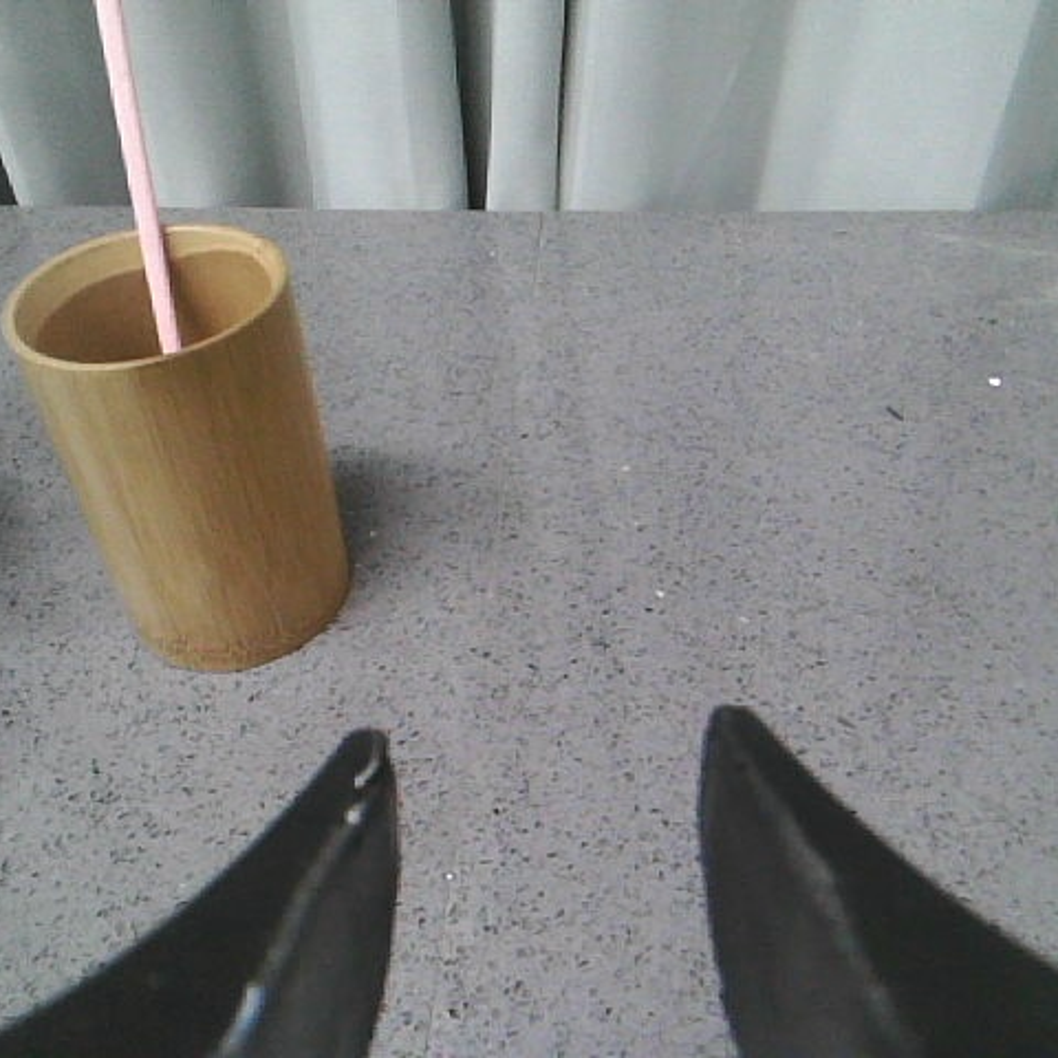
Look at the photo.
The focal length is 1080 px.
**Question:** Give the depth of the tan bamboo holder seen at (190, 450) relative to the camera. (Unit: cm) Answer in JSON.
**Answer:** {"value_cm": 30.9}

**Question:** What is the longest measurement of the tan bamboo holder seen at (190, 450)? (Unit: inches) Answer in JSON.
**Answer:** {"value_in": 5.8}

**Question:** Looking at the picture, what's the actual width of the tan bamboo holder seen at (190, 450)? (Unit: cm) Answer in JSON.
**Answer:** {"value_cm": 7.6}

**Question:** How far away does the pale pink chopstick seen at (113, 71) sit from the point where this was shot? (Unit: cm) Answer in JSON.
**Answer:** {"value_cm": 31.7}

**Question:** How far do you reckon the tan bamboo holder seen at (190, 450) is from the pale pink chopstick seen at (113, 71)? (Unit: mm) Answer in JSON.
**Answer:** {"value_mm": 113}

